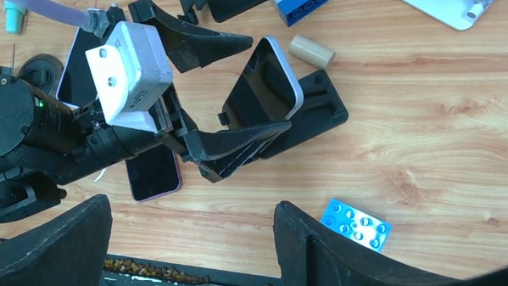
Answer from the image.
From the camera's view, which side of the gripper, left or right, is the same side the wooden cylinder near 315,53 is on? right
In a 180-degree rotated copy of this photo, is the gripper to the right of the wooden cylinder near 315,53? yes
